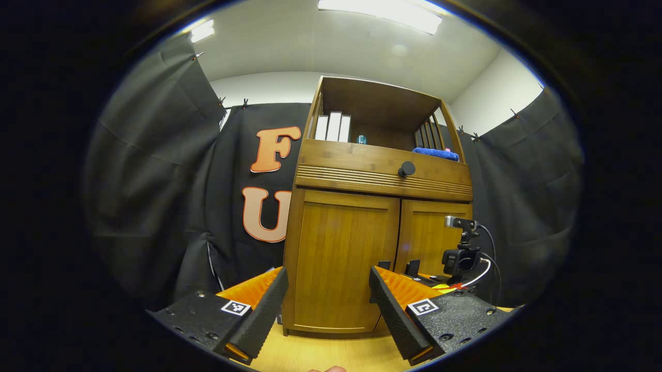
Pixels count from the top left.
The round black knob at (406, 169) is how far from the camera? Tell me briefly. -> Roughly 37.9 cm.
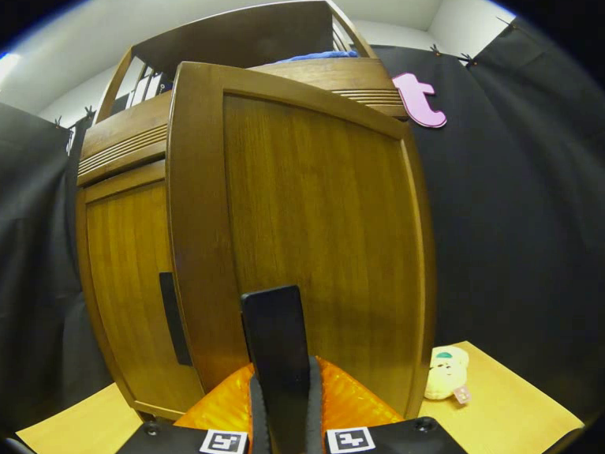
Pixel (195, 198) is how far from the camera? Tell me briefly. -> Roughly 12.5 cm.
